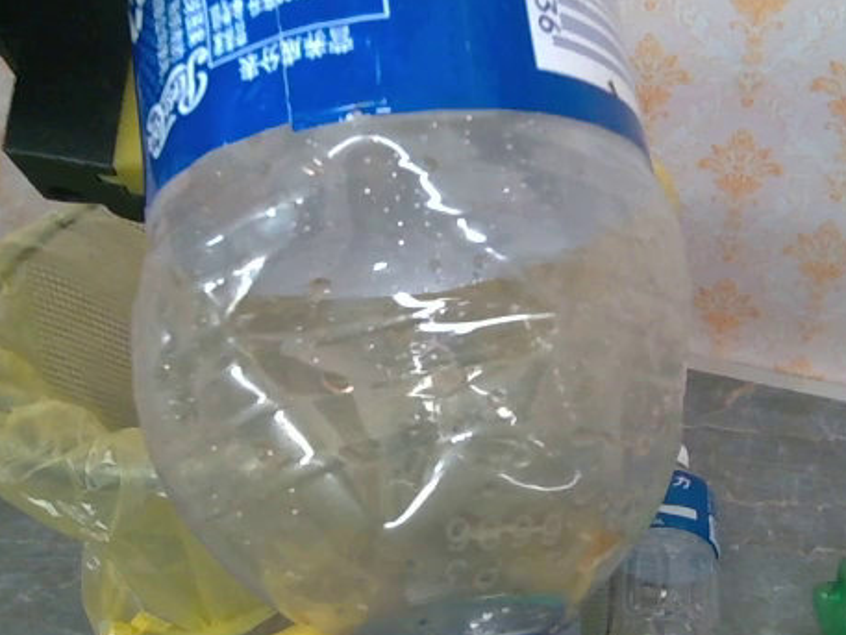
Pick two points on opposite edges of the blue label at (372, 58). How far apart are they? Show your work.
Actual span ≈ 5.1 cm
Opposite edges: (137, 82), (616, 34)
Apparent span = √((616 - 137)² + (82 - 34)²) = 481 px
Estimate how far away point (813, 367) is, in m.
0.609
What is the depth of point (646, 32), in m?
0.504
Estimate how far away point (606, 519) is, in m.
0.070
